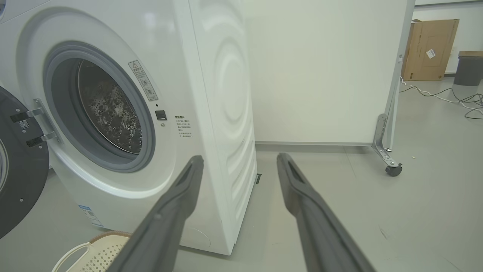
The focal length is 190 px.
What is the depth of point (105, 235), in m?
0.53
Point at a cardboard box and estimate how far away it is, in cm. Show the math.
Pixel: (431, 33)
Endpoints: (423, 80), (435, 20)
Size in the image = √((435 − 423)² + (80 − 20)²) = 61 px
Real size ≈ 56.3 cm
Depth = focal length × real size ÷ size in the image = 190 × 56.3 ÷ 61 = 175.4 cm
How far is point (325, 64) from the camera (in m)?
0.87
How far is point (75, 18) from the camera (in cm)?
34.6
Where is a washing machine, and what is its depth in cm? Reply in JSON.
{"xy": [125, 70], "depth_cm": 37.6}
